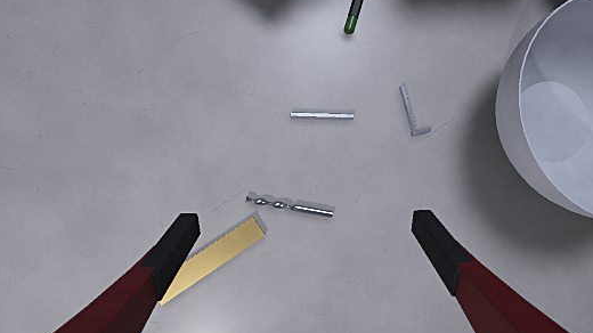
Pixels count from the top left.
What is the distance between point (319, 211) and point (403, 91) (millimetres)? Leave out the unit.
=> 130
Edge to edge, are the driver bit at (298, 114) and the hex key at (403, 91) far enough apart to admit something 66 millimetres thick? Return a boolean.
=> false
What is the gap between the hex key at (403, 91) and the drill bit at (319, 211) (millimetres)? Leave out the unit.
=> 98
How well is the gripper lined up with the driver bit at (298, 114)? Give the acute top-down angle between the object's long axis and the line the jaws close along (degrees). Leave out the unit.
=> 1
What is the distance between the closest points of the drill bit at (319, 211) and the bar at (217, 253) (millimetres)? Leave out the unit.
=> 11
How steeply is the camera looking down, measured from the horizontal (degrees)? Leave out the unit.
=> 86
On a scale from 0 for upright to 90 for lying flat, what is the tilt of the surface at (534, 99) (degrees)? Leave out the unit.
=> 90
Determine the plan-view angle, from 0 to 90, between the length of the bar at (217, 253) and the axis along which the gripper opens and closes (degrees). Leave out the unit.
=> 33
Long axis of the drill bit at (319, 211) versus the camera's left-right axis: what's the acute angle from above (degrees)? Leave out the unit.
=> 11
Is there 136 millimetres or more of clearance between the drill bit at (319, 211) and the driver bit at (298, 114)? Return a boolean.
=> false
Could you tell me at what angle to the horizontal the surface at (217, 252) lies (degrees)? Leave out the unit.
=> 0
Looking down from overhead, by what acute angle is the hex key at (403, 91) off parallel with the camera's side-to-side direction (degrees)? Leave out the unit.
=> 76
